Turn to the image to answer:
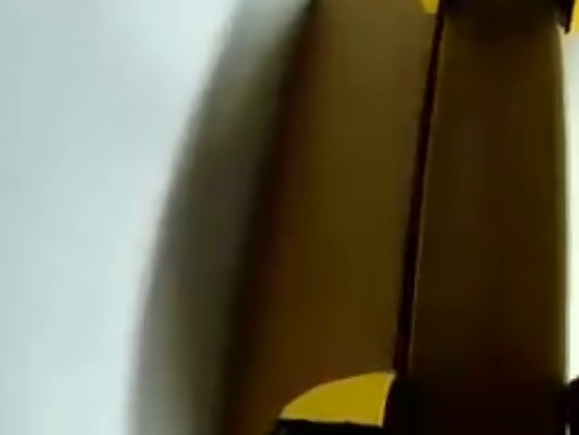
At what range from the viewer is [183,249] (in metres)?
0.19

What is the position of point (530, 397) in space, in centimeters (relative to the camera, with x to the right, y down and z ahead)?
(5.6, 4.7, 10.2)

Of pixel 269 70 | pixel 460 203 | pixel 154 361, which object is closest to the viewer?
pixel 460 203

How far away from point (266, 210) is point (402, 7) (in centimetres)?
10.8

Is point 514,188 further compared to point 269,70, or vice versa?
point 269,70

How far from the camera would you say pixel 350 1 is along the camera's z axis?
0.22 metres

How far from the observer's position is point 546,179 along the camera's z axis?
0.379 feet

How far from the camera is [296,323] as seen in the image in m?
0.17

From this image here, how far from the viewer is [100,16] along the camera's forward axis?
16.9 centimetres

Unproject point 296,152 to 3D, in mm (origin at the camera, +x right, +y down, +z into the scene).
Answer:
(3, -29, 213)

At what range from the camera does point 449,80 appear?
0.458ft

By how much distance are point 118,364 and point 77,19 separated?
0.417ft

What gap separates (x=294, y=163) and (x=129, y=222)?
7.8cm

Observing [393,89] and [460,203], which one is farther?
[393,89]

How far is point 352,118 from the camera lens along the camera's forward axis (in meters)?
0.18

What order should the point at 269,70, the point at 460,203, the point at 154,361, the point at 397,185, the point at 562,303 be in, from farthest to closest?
the point at 269,70, the point at 154,361, the point at 397,185, the point at 460,203, the point at 562,303

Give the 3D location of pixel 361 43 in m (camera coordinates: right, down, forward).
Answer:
(0.029, -0.077, 0.199)

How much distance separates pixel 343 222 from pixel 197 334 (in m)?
0.08

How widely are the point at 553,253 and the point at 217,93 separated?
15.5 centimetres

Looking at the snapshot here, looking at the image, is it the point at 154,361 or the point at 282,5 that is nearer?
the point at 154,361

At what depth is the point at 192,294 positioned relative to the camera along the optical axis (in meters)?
0.19

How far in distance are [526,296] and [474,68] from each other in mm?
75

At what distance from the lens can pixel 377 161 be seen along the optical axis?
6.49 inches
